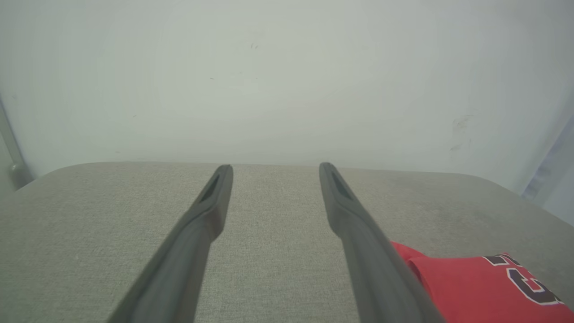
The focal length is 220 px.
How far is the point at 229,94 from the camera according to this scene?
60.5 centimetres

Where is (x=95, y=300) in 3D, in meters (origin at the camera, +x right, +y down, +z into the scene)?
(-0.183, 0.140, 0.200)

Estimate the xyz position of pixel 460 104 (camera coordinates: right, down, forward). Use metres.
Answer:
(0.592, -0.170, 0.728)

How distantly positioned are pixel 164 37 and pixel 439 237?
27.82 inches

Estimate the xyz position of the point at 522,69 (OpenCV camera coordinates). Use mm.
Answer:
(810, -291, 708)

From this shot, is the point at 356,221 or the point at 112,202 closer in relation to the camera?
the point at 356,221

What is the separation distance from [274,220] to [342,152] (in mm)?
461

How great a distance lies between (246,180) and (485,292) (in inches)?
14.47

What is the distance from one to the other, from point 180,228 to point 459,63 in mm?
884

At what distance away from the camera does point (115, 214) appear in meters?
0.303

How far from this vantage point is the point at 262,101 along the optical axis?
62.5 centimetres

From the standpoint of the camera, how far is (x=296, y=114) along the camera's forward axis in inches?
25.73

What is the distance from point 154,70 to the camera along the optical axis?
557mm

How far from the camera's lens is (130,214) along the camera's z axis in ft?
1.009

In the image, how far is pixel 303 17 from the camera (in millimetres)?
554

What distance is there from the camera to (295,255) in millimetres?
274

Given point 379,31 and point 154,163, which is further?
point 379,31

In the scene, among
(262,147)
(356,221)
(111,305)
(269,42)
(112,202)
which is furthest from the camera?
(262,147)

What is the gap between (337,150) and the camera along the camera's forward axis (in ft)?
2.363

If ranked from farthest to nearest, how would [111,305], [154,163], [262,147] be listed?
[262,147]
[154,163]
[111,305]

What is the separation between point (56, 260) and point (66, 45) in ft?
1.797

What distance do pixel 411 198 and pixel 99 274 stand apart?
0.497 meters

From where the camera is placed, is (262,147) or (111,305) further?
(262,147)
